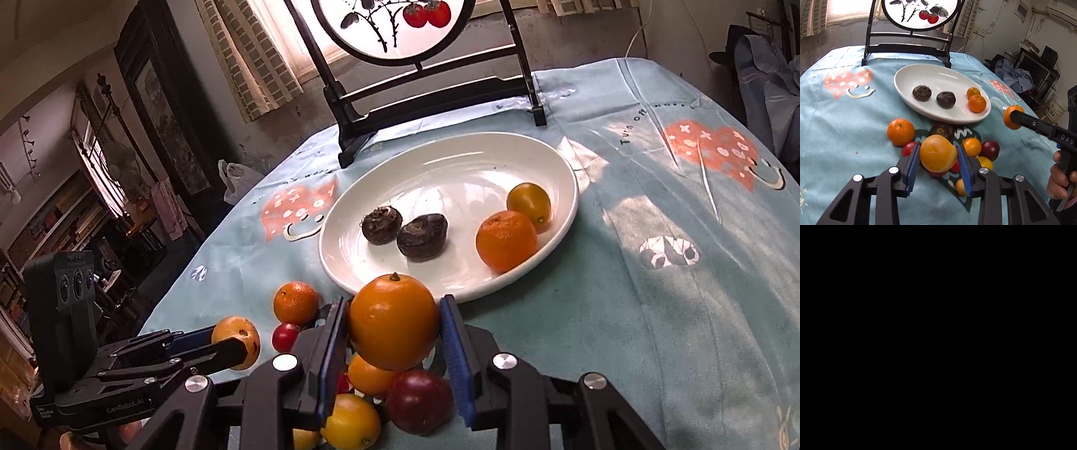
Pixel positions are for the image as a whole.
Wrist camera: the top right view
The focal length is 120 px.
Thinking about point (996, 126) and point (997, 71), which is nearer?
point (996, 126)

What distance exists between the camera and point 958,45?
1.103m

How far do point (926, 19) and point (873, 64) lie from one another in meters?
0.264

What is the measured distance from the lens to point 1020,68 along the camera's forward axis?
3.806 feet

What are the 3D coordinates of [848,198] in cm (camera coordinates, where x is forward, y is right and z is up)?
(4.4, -5.4, -5.0)

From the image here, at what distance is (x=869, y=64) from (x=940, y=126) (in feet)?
1.107

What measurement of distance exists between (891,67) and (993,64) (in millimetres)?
1129

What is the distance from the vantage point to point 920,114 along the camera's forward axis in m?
0.249

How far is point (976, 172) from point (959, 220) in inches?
4.43

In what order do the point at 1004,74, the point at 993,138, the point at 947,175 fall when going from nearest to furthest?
the point at 947,175 → the point at 993,138 → the point at 1004,74

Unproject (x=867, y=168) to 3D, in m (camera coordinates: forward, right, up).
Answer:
(0.142, -0.102, -0.079)

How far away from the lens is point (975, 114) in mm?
293

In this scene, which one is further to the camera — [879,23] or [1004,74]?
[1004,74]

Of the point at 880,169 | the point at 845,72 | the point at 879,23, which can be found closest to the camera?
the point at 880,169

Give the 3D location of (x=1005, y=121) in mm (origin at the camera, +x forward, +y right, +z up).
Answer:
(170, 103, -13)

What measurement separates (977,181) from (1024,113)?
0.128 meters

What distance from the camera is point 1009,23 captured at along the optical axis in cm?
103.2

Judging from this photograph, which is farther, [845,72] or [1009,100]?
[1009,100]

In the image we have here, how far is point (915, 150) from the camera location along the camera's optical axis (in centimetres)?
10.6

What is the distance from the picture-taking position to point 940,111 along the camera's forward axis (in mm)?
266

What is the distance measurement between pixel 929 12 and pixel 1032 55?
139.6cm

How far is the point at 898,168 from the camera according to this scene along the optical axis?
0.076 m

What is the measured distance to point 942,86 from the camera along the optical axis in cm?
35.7
